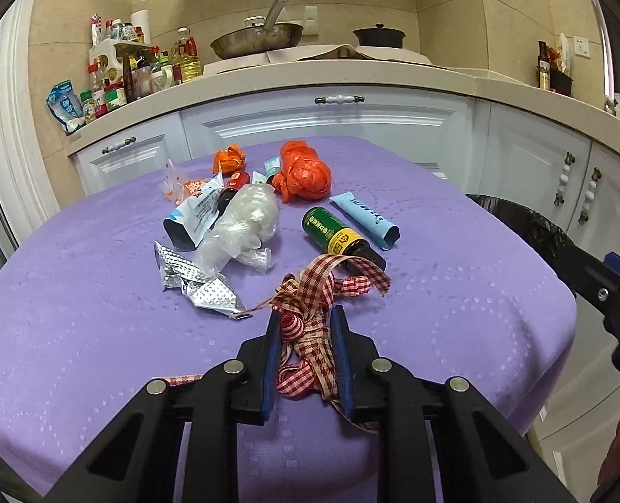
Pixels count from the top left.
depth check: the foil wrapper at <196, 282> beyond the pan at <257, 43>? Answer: no
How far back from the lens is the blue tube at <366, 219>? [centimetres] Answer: Depth: 19.1 cm.
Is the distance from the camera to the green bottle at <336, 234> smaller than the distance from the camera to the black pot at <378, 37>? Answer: yes
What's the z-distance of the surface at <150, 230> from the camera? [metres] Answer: 0.236 m, roughly.
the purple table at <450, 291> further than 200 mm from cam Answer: no
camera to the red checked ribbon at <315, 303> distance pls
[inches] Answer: Around 4.6 in.
